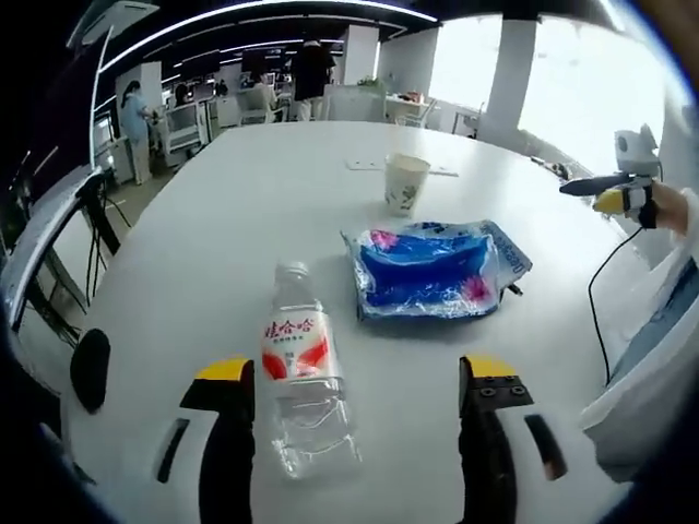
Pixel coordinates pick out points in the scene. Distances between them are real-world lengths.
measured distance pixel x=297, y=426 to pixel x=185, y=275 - 22.9 centimeters
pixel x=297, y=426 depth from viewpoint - 10.4 centimeters
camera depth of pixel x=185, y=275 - 22.6 centimeters
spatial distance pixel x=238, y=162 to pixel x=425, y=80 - 486.1 centimeters
